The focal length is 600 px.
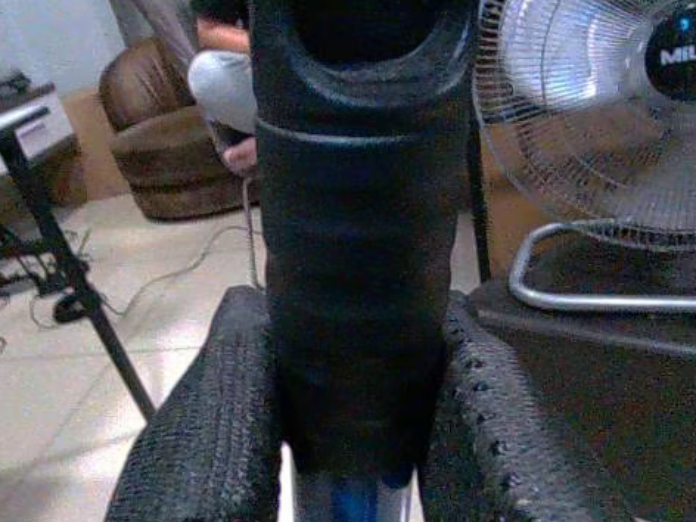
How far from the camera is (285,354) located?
2.97 inches

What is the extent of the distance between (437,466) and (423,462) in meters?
0.010

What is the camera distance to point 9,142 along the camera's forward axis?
88.9cm

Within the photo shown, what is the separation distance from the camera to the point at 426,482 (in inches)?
3.13

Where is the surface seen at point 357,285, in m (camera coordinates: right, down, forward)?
(0.001, 0.003, 0.066)

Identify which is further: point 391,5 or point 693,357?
point 693,357

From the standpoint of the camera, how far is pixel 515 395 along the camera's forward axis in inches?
2.57

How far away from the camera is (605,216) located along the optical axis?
2.512 ft

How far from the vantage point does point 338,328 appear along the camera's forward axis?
0.227 ft

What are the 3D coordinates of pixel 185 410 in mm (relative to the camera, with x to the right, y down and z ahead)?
(-17, 16, 62)

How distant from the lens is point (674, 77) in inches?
25.42

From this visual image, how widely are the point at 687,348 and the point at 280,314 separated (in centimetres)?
73.2

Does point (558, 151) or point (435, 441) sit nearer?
point (435, 441)

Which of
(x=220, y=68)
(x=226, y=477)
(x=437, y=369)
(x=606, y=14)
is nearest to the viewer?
(x=226, y=477)

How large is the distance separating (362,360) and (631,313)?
2.496 ft

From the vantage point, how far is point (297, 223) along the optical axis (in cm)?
6.3

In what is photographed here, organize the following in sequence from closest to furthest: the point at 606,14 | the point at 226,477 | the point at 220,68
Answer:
the point at 226,477, the point at 606,14, the point at 220,68

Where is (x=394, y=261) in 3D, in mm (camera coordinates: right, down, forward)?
(5, 0, 64)

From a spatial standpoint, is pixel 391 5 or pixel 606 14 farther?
pixel 606 14

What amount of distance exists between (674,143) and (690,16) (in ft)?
0.435

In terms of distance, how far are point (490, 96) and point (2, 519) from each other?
3.618 ft

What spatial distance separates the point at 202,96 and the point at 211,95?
0.073ft

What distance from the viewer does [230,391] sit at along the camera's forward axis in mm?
64
